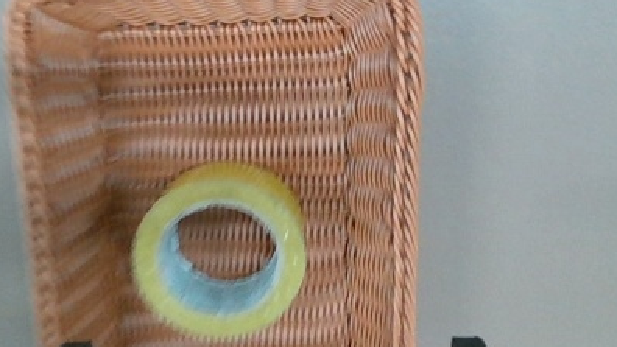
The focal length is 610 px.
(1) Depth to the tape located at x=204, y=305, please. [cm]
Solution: 40.7cm
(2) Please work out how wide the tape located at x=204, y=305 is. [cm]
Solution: 11.2cm
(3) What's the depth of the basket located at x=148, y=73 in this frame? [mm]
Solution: 410mm
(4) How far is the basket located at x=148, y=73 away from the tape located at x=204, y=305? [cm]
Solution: 16.2cm
